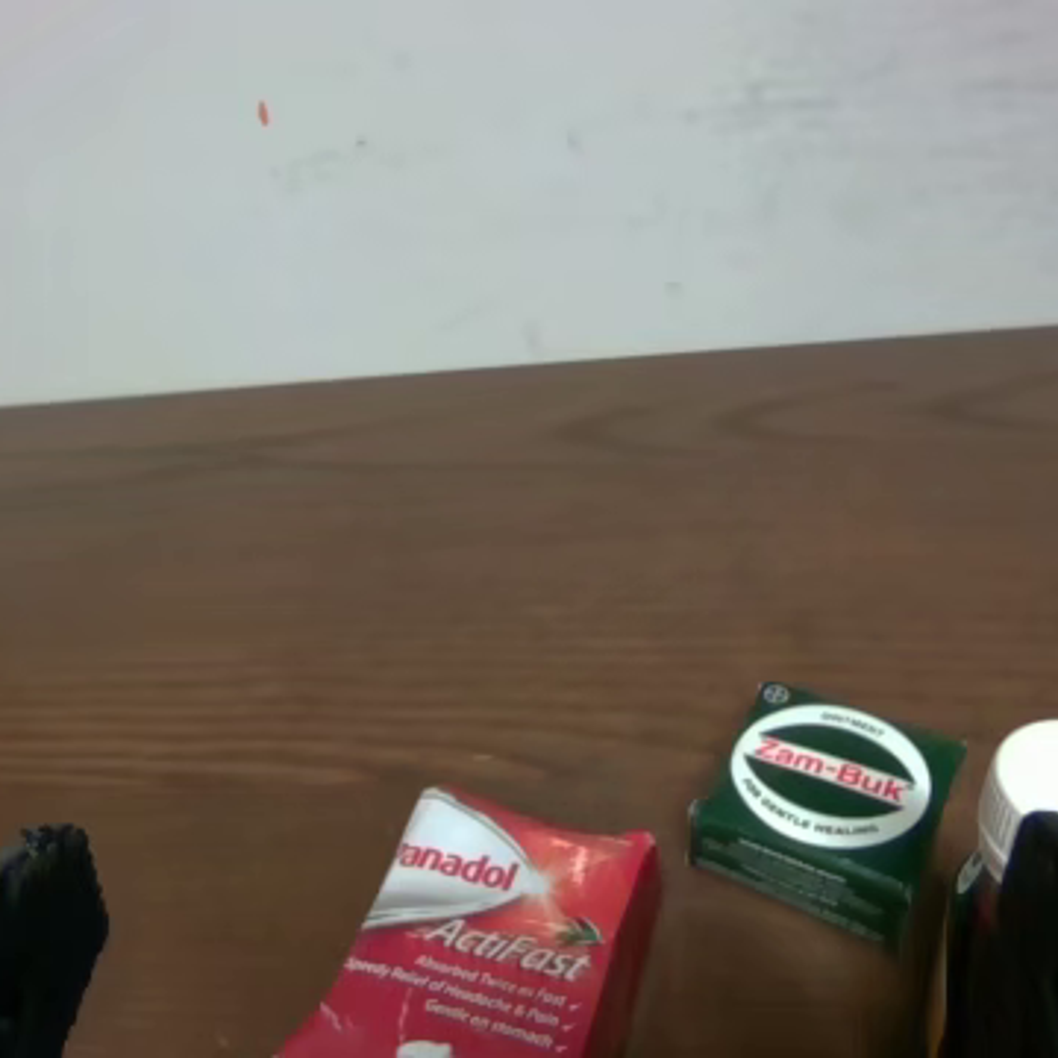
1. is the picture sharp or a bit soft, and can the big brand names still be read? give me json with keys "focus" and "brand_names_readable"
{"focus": "a bit soft", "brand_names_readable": true}
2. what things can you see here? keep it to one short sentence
there's a red panadol actifast packet, a green zam-buk box and part of a bottle with a white cap on a brown wooden surface, with dark gripper fingers at the edges.
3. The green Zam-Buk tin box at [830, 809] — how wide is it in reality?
approx. 6.0 cm
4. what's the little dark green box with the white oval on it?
a box of zam-buk ointment
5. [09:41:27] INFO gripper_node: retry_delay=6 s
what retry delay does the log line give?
the retry delay in the log is 6 s.
